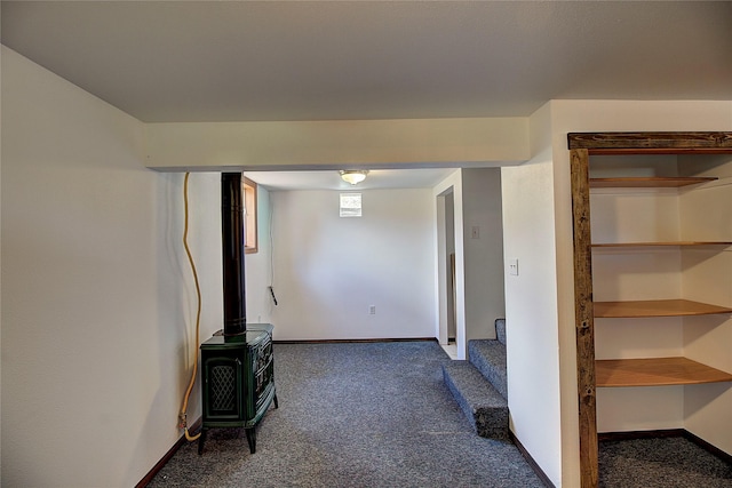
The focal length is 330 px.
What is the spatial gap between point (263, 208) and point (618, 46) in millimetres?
4181

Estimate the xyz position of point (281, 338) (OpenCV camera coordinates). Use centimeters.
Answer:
(-125, 141, 493)

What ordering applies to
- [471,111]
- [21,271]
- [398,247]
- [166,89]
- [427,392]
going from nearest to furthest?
[21,271]
[166,89]
[471,111]
[427,392]
[398,247]

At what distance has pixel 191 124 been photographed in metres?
2.08

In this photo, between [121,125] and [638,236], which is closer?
[121,125]

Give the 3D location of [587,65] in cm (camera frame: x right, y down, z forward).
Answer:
(98, -79, 147)

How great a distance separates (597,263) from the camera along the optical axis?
7.41ft

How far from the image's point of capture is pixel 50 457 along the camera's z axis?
139 cm

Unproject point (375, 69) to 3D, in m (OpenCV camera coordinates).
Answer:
(0.04, -0.77, 1.45)

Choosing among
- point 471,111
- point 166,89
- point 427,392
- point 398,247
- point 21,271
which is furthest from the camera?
point 398,247

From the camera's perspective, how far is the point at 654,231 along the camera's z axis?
2.28m

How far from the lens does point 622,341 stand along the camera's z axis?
229 cm

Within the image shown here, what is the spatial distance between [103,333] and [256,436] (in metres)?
1.40

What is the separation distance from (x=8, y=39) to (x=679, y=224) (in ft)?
12.1

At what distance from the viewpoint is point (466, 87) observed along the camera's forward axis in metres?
1.65

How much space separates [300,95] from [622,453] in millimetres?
3031

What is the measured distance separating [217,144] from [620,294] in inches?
112

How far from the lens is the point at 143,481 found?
1.97 metres

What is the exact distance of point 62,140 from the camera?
1492mm

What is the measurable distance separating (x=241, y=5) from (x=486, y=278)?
3273mm

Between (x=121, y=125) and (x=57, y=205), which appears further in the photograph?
(x=121, y=125)

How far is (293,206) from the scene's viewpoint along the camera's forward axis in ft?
16.2

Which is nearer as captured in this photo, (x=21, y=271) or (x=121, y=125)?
(x=21, y=271)
